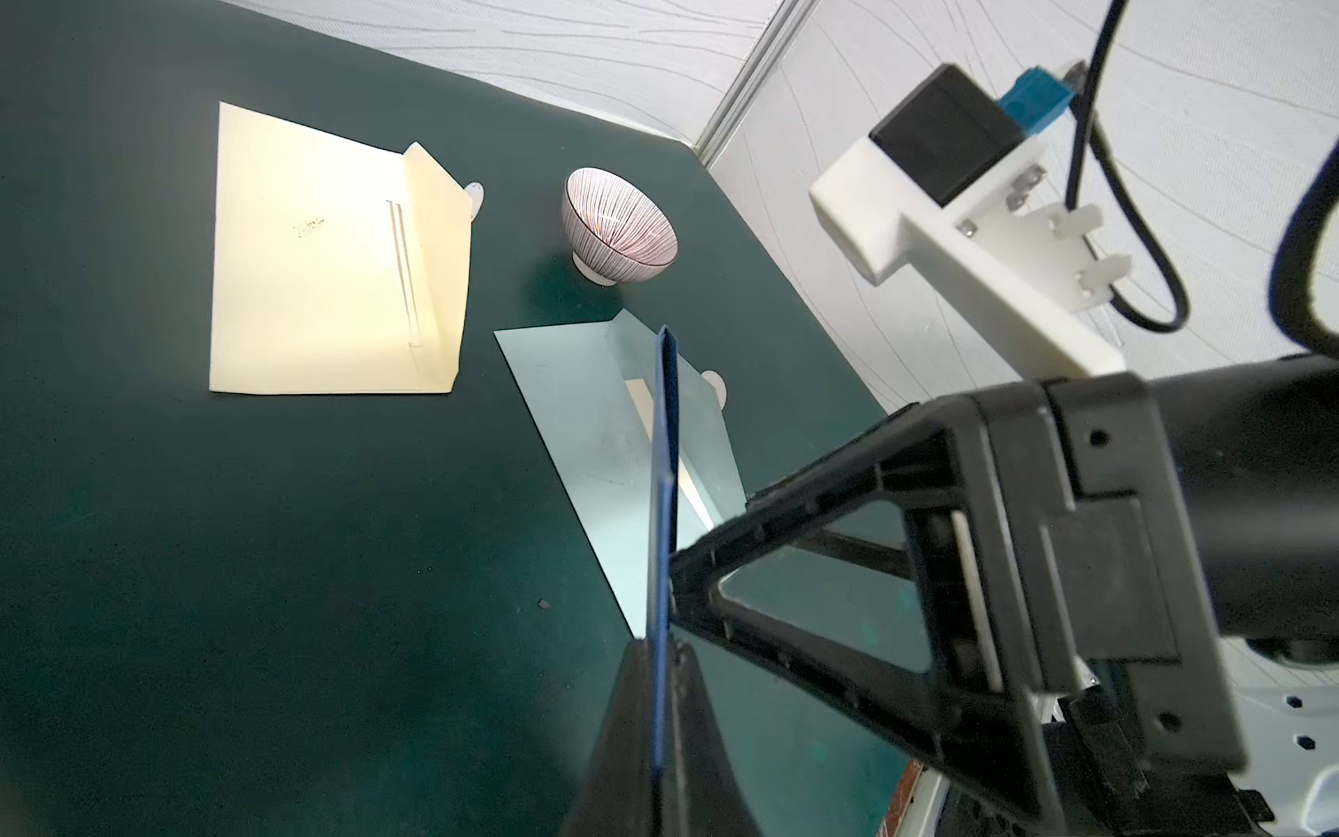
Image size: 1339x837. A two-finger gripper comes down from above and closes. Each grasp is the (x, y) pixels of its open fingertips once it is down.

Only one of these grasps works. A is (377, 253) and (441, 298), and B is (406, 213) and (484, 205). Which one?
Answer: B

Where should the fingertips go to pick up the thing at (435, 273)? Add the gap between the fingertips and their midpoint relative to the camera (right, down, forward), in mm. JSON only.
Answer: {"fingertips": [[409, 211], [497, 241]], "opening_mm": 57, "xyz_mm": [-144, -115, 327]}

